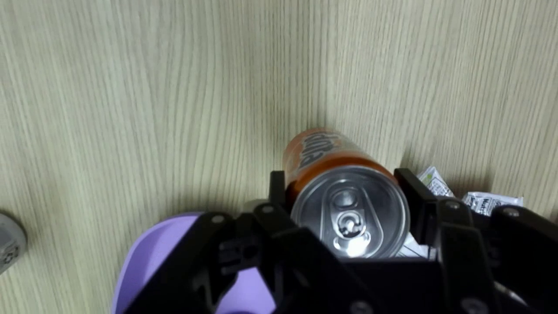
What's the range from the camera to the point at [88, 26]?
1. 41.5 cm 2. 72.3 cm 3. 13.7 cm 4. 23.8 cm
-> 4. 23.8 cm
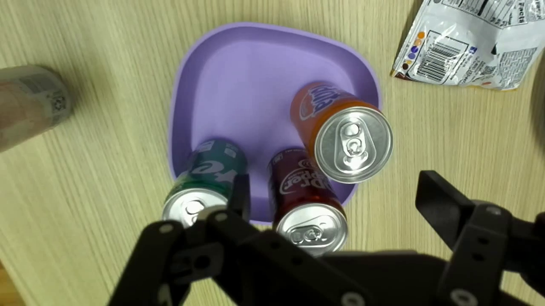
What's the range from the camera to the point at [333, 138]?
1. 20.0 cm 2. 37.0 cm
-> 1. 20.0 cm
